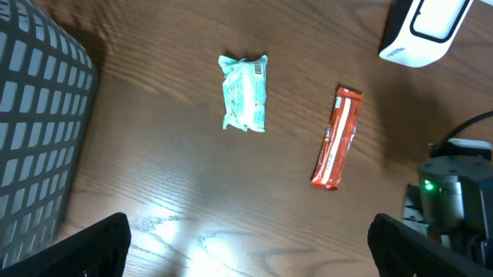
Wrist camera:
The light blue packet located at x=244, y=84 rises 40 mm from the table.
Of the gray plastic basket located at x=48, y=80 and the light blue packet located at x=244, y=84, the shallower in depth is the gray plastic basket.
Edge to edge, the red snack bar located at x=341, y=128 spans 46 mm.
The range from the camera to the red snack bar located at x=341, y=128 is 440 mm.
